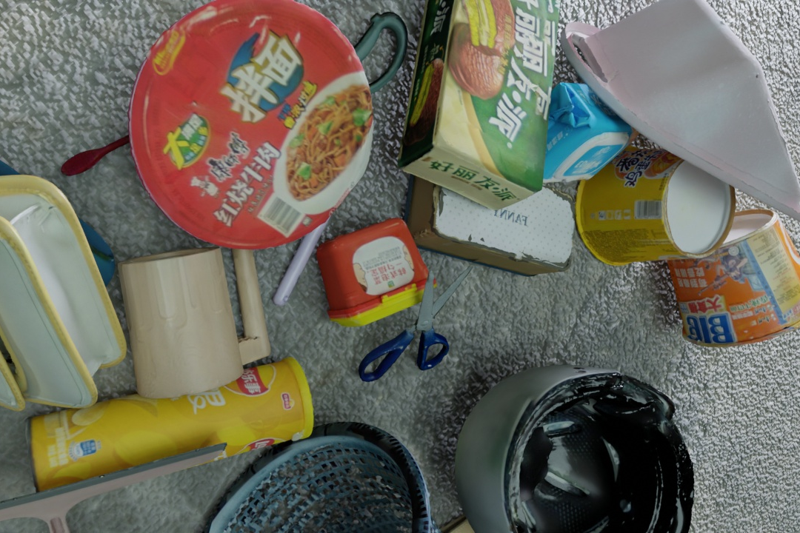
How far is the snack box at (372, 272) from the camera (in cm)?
60.9
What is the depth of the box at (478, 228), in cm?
66.2
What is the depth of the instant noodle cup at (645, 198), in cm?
73.0
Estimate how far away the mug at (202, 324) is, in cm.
55.2
